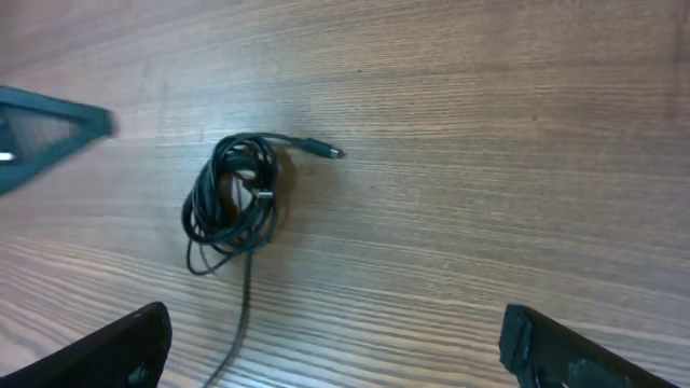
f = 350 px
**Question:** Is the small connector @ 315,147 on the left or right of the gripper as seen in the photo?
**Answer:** Left, no doubt.

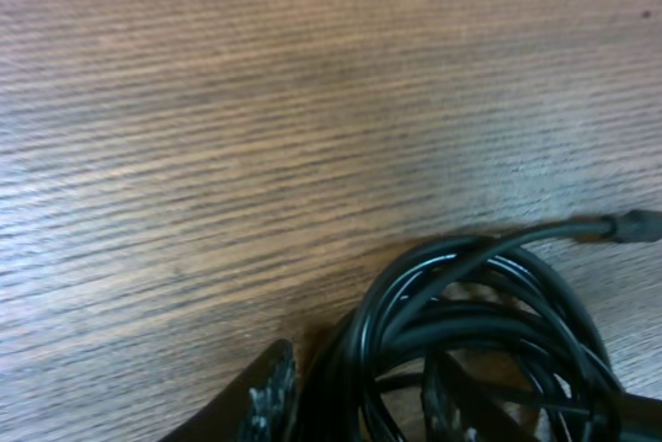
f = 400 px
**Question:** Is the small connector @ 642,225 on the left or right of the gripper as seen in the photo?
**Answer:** Right, no doubt.

